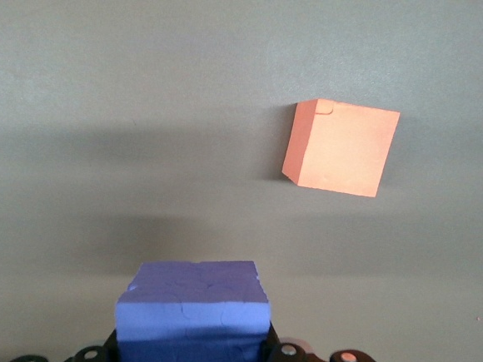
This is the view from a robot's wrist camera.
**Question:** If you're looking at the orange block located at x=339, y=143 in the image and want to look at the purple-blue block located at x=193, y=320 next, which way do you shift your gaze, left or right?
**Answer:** left

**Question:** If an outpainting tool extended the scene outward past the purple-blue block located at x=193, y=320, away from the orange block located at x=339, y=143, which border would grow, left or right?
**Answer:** left

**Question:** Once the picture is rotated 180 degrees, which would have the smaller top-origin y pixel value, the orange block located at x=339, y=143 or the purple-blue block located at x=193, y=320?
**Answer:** the purple-blue block

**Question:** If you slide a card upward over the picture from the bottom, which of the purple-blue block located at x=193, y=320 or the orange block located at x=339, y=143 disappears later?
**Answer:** the orange block

